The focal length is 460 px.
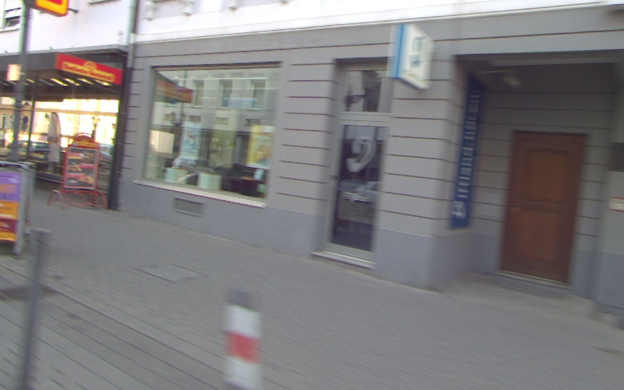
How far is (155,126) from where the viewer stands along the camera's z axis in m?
11.1

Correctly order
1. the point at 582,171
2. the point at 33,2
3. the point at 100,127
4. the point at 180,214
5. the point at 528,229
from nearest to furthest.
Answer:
the point at 33,2
the point at 582,171
the point at 528,229
the point at 180,214
the point at 100,127

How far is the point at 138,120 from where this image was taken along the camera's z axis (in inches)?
434

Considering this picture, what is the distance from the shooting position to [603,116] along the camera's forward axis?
6888 millimetres

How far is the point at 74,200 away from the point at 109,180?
202cm

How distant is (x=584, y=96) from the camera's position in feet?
23.2

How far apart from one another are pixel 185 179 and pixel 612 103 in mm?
8572

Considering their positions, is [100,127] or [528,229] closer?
[528,229]

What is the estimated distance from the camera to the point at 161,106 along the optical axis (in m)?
11.2

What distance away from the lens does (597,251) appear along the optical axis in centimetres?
689

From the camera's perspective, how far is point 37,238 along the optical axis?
766 cm

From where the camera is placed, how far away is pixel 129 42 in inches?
447

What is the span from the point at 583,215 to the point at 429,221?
274 cm

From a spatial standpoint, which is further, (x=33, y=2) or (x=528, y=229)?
(x=528, y=229)

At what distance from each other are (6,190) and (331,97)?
4.69 m

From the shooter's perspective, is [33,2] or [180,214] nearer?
[33,2]

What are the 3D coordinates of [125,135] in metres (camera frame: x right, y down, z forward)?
(-4.32, -1.34, 11.23)

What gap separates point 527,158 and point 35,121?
13662mm

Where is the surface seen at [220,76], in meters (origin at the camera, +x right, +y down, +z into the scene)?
(-2.03, -2.56, 10.47)

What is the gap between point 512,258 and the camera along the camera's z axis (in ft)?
25.7

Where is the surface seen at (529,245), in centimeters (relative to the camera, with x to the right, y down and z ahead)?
(380, 85, 770)

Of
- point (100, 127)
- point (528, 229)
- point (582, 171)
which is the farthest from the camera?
point (100, 127)

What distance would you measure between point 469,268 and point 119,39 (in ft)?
31.7
